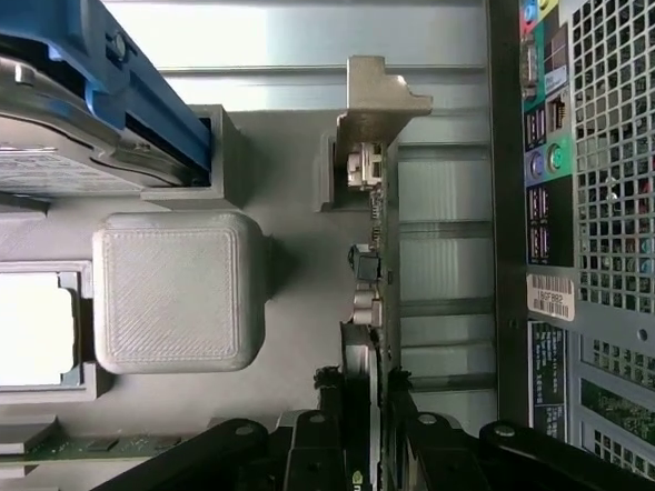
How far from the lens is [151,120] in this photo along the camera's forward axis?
11.6 centimetres

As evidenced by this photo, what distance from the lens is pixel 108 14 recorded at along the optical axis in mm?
87

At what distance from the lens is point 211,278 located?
0.074m

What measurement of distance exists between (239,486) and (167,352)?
40mm

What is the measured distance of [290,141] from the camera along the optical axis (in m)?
0.216

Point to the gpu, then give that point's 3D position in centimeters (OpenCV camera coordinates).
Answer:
(369, 284), at (1.5, 1.4, 15.5)

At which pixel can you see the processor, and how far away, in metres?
[20, 329], 0.196 metres

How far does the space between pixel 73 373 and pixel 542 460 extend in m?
0.196

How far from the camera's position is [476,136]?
22.1cm

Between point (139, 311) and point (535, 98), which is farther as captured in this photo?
point (535, 98)

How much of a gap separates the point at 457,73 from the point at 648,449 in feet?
0.598

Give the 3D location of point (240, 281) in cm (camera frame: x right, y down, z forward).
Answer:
(-1.5, 0.6, 7.6)

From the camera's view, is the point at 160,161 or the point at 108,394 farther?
the point at 108,394

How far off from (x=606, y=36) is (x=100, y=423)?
268 mm

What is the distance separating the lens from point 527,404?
207mm

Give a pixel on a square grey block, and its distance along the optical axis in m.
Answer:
(176,296), 0.074 m

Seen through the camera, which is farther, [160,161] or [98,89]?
[160,161]

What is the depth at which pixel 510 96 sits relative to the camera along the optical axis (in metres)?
0.206

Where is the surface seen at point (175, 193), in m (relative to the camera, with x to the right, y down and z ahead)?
(-0.060, -0.020, 0.174)

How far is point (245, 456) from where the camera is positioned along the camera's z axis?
9.3 cm
